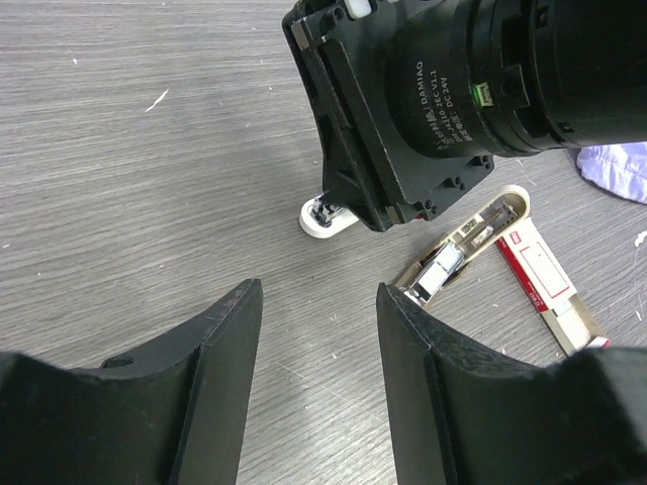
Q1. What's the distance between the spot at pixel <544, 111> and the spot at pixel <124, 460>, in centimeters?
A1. 12.2

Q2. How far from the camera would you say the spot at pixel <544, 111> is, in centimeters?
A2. 10.7

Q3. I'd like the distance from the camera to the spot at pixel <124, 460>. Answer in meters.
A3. 0.054

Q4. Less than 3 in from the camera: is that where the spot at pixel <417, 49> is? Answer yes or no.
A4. No

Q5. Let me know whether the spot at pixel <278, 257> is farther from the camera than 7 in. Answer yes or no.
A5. Yes

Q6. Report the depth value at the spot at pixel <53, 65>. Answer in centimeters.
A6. 24.9

